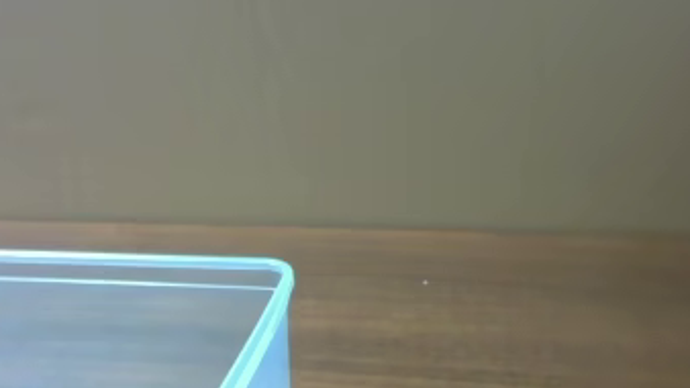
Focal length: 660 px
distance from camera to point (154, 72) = 63 centimeters
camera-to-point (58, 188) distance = 69 centimeters
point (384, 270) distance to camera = 56 centimeters
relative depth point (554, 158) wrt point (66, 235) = -10 centimeters
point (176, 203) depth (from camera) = 67 centimeters
